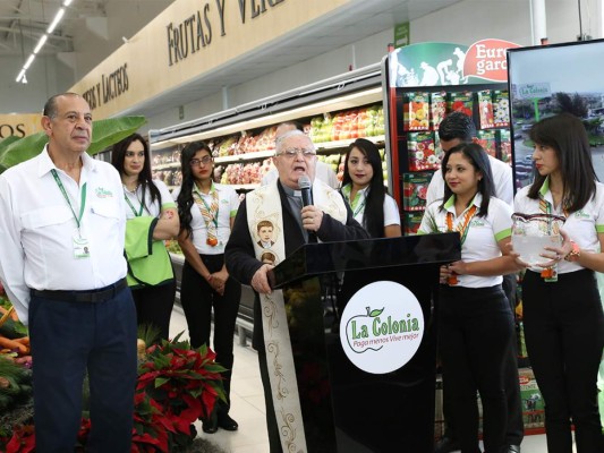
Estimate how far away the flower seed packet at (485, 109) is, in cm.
468.0
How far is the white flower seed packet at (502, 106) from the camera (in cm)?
469.9
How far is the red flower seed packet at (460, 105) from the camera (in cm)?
464.8
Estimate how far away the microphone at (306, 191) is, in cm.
254.1
